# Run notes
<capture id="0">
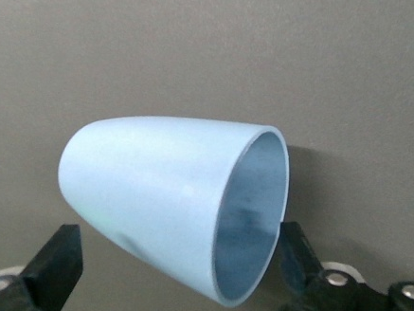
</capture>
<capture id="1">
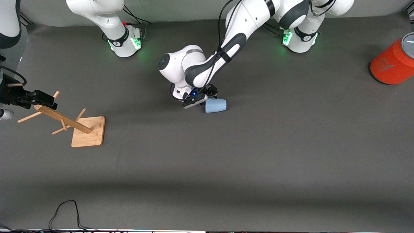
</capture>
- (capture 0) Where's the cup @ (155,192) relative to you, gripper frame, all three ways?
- 0.009 meters left, then 0.031 meters up, then 0.015 meters back.
